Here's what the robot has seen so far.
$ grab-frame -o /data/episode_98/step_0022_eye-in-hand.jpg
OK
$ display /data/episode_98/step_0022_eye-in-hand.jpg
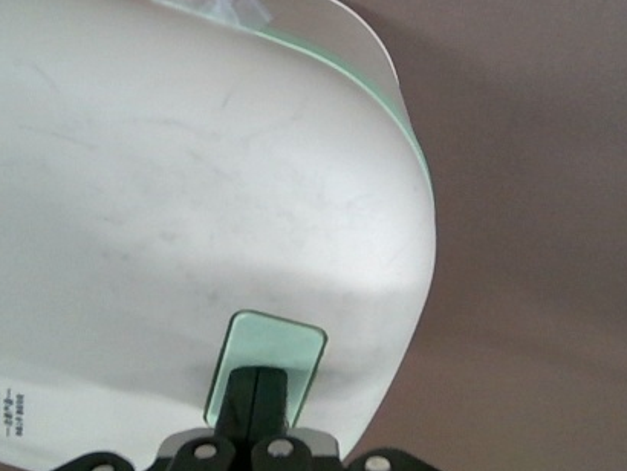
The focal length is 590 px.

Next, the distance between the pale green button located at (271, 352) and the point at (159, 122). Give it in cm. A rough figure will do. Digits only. 7
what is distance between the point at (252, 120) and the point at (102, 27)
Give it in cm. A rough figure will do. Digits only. 4
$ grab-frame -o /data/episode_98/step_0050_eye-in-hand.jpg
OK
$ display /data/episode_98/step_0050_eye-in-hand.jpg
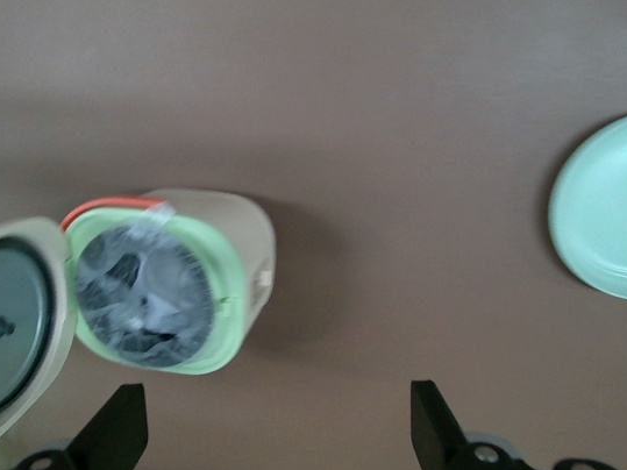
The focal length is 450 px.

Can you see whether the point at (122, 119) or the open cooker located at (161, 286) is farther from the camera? point at (122, 119)
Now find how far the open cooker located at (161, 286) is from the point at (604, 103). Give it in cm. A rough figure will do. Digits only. 47
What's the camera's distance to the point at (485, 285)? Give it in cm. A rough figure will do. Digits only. 53
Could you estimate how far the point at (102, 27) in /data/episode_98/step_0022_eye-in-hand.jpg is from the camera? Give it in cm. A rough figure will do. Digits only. 13
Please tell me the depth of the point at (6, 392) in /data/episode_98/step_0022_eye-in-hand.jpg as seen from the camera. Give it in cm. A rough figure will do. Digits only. 17
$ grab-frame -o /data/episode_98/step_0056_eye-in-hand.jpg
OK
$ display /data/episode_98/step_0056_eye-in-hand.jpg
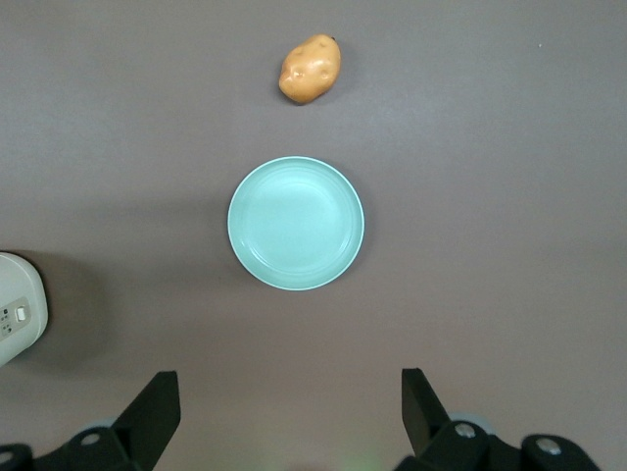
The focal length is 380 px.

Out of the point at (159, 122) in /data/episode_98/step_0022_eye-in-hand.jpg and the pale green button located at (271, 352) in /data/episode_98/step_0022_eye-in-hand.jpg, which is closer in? point at (159, 122) in /data/episode_98/step_0022_eye-in-hand.jpg
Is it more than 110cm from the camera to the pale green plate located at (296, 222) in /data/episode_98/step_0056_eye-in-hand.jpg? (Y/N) N
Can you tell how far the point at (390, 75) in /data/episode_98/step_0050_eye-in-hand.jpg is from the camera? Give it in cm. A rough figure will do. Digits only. 48
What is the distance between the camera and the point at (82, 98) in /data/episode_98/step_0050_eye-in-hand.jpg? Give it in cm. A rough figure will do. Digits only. 56
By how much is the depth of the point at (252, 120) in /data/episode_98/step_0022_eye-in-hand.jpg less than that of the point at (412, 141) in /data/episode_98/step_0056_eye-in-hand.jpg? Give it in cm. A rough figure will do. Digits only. 42
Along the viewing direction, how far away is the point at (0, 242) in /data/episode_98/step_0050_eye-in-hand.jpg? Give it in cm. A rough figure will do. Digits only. 36
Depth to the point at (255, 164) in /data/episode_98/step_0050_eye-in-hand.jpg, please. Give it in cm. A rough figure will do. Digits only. 54
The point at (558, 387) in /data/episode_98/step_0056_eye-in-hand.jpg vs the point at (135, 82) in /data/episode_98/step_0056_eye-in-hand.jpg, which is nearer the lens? point at (135, 82) in /data/episode_98/step_0056_eye-in-hand.jpg
